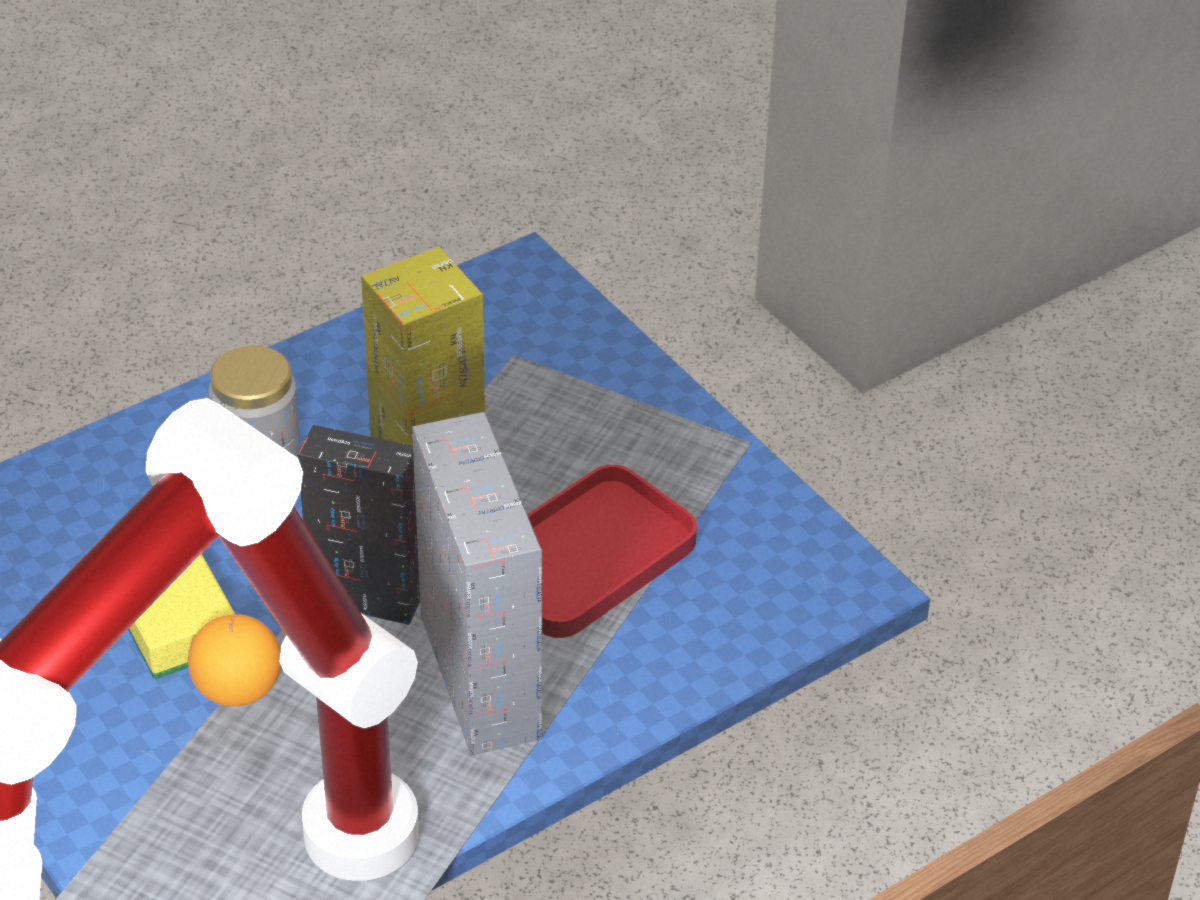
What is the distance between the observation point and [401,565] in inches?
83.22

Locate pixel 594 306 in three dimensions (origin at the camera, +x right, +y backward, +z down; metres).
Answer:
(-0.005, -2.452, -0.132)

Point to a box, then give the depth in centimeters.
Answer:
[364, 517], 208.7 centimeters

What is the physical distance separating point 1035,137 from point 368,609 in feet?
5.005

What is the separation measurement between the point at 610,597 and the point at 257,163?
1.822 meters

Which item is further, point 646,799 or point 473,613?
point 646,799

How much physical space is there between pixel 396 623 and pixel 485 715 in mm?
161

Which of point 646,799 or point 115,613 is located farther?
point 646,799

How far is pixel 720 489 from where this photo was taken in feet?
7.487

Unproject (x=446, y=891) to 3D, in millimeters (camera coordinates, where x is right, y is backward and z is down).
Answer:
(-168, -2912, 482)

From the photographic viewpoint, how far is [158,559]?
5.269 ft

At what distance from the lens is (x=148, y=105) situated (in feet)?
12.898

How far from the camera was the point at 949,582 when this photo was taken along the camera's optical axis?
3258mm

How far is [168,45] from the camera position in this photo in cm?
404.1

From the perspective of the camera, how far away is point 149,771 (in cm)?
205.0

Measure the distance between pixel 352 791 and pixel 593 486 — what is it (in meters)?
0.444

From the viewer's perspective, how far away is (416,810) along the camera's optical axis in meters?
1.985

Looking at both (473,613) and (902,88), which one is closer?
(473,613)
